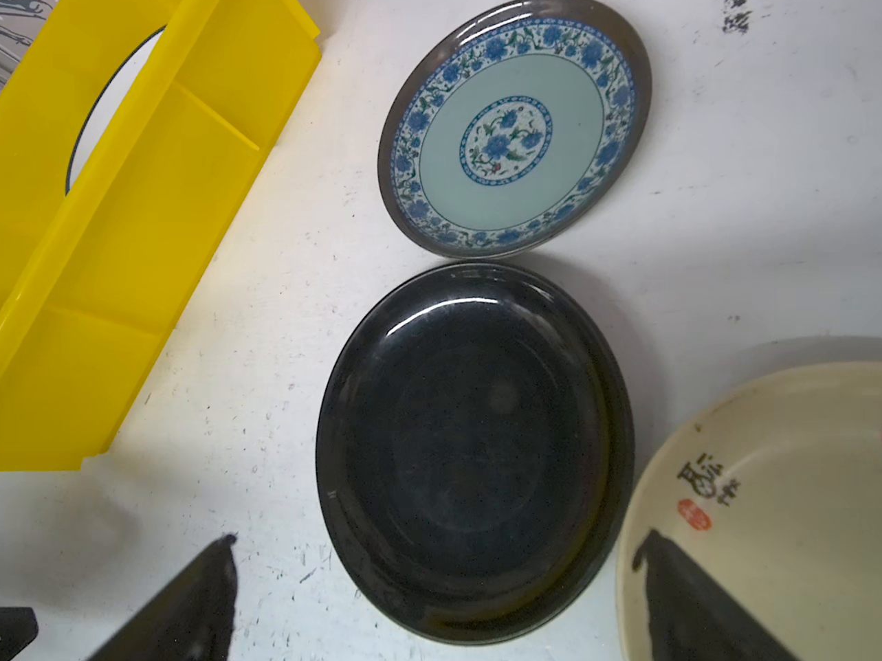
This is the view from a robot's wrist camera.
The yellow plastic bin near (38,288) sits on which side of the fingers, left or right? To line up with the yellow plastic bin near (38,288), the gripper must shift left.
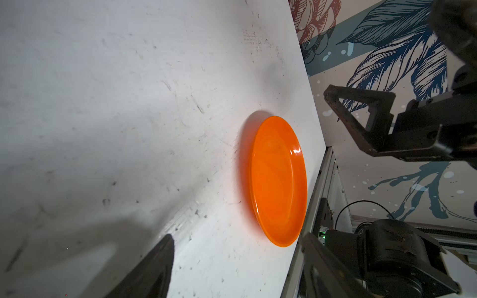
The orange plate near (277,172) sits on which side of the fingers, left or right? To line up with the orange plate near (277,172), the gripper must shift right.
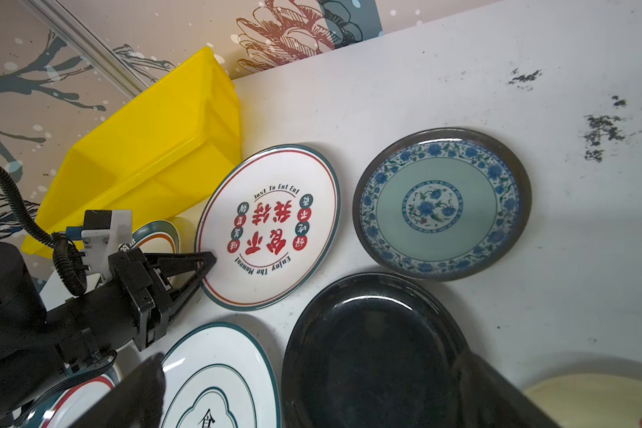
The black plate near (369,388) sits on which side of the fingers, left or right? To line up with the black plate near (369,388), the gripper must shift right.
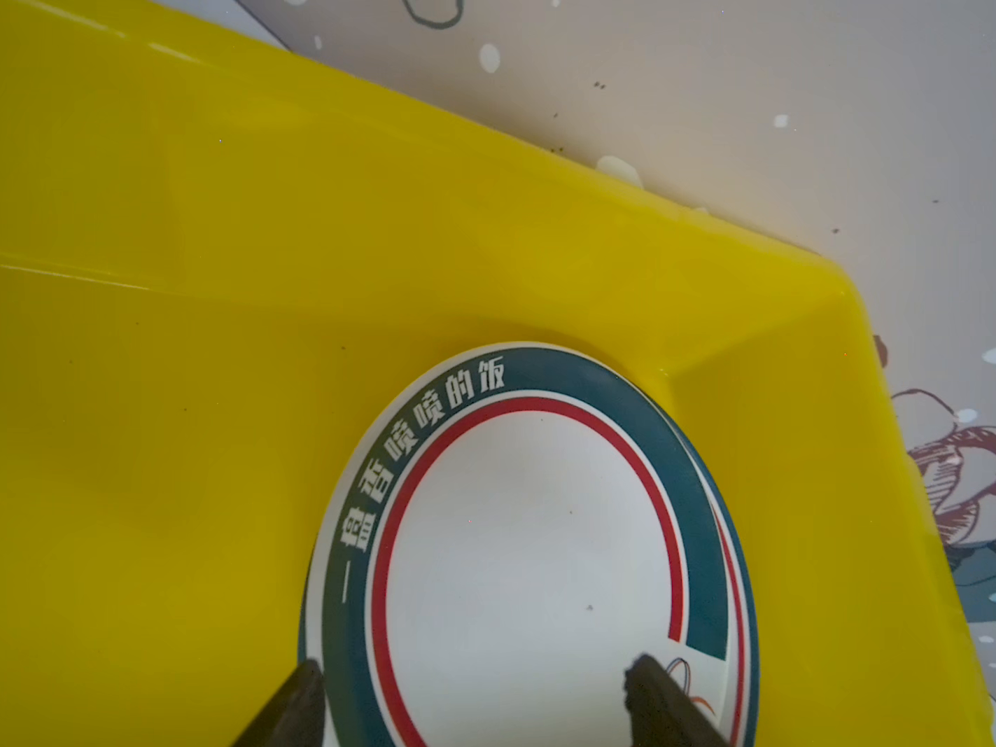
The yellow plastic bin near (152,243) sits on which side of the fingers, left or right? To line up with the yellow plastic bin near (152,243), the gripper must shift left.
